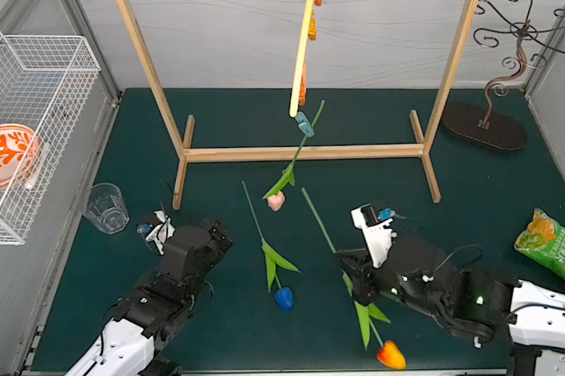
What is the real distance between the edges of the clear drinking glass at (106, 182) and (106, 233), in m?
0.112
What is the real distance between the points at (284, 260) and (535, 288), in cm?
50.1
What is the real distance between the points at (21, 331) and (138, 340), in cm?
49.1
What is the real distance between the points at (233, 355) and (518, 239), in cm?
61.6
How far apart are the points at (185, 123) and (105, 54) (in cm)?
29.4
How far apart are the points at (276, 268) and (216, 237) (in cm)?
18.5
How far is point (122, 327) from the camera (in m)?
0.567
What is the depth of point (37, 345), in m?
0.815
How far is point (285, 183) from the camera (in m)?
0.858
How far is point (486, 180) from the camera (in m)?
1.058
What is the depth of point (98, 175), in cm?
105.9
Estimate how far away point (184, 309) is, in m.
0.621
